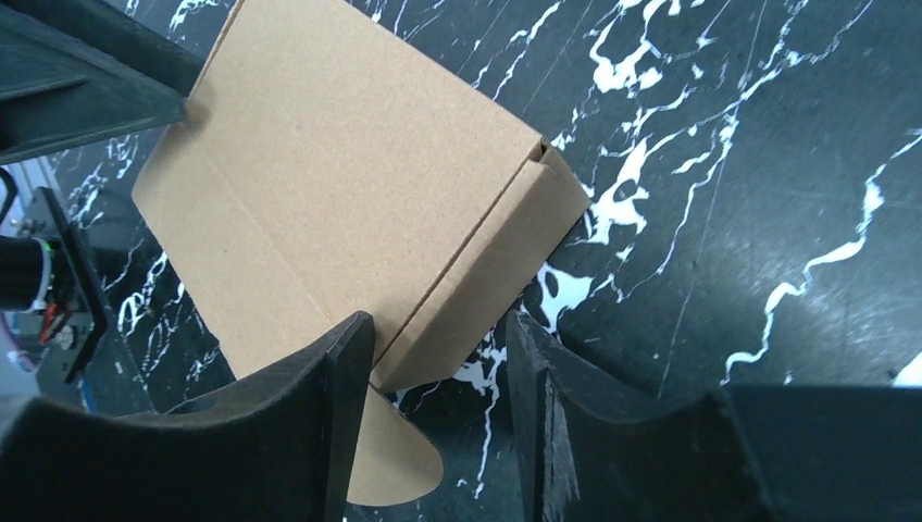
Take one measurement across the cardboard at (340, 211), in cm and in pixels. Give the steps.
True size ≈ 13.9 cm
Edge pixels: (233, 369), (439, 67)
Apparent size = sqrt((439 - 233)^2 + (369 - 67)^2) = 366 px
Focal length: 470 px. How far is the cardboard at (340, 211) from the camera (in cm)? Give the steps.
Distance from the camera = focal length * true size / apparent size = 470 * 13.9 / 366 = 17.8 cm
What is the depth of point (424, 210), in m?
0.149
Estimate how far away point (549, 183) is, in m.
0.140
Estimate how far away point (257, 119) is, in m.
0.198
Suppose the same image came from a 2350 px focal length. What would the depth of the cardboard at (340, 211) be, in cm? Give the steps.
Distance from the camera = focal length * true size / apparent size = 2350 * 13.9 / 366 = 89.2 cm
